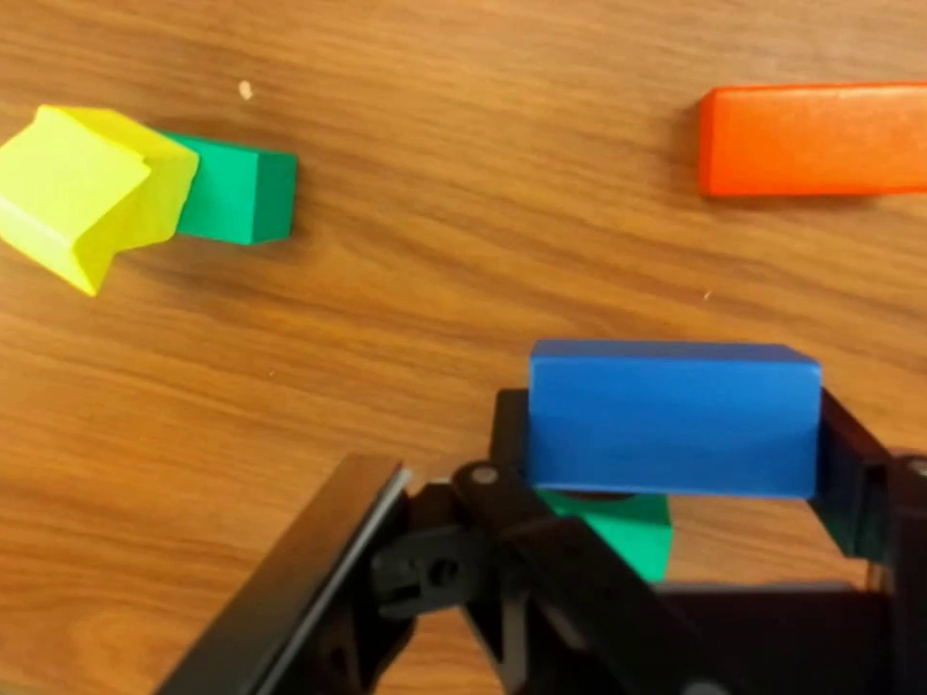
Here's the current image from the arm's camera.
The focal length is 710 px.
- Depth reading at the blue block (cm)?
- 15.2 centimeters
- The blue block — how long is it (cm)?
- 6.0 centimeters
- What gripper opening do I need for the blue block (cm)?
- 3.4 centimeters
